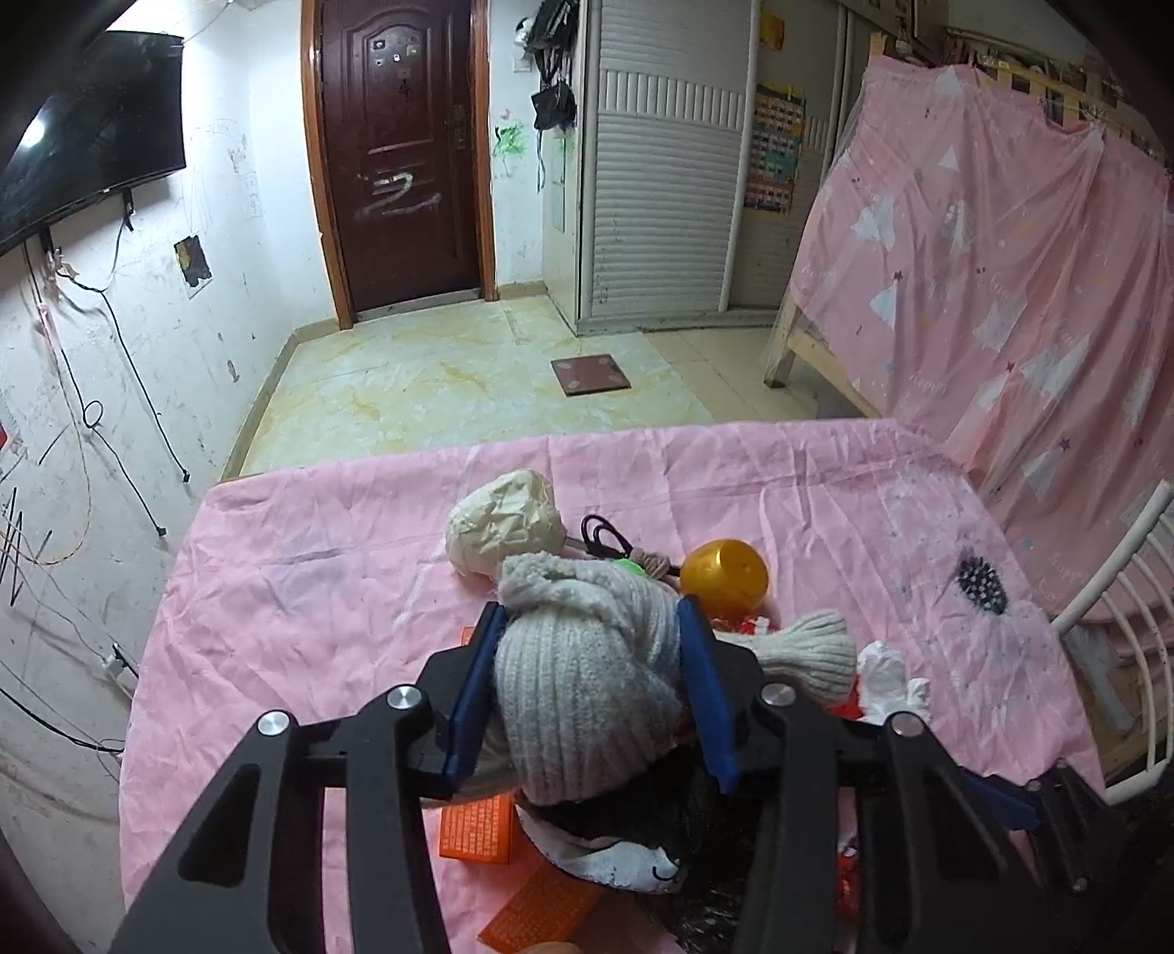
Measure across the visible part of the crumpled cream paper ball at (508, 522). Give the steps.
True size ~ 5.5 cm
Edge pixels: (445, 549), (555, 503)
Size in the image = sqrt((555 - 445)**2 + (549 - 503)**2) = 119 px
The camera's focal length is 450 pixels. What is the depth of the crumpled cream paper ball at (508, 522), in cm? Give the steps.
Depth = focal length * true size / size in the image = 450 * 5.5 / 119 = 20.8 cm
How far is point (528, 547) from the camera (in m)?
0.193
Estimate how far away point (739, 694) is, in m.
0.078
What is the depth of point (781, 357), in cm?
164.3
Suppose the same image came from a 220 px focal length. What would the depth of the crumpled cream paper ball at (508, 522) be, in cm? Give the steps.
Depth = focal length * true size / size in the image = 220 * 5.5 / 119 = 10.2 cm
